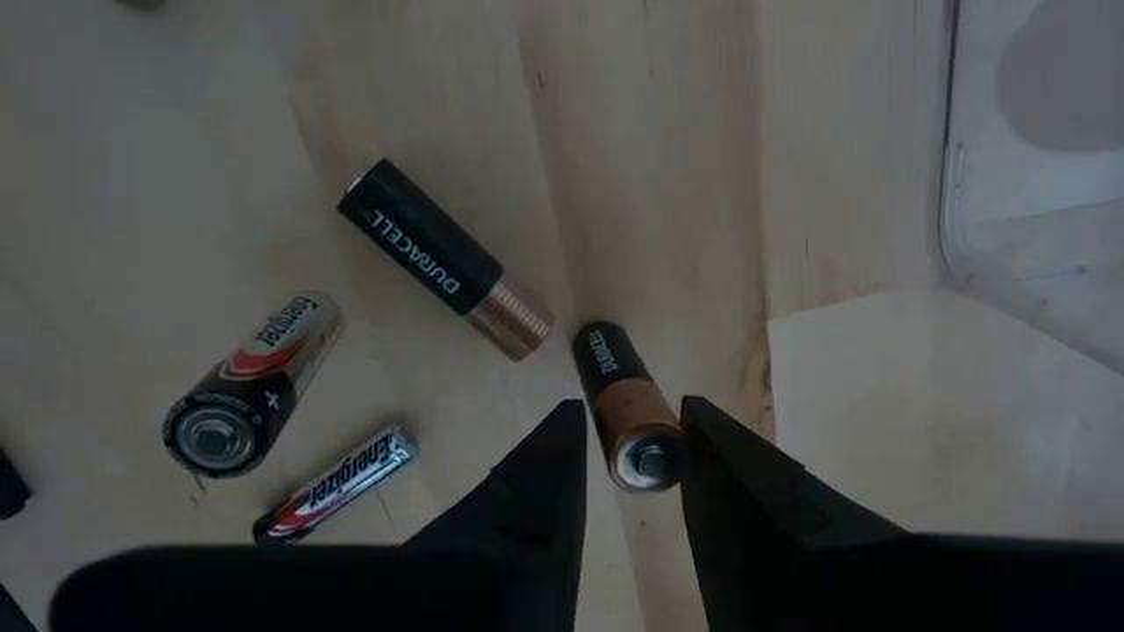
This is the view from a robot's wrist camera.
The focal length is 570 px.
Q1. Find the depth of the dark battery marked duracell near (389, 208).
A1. Estimated at 4.2 inches.

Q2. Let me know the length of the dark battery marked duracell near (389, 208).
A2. 1.9 inches or so.

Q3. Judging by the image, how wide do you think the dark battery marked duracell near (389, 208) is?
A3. I'd say 0.5 inches.

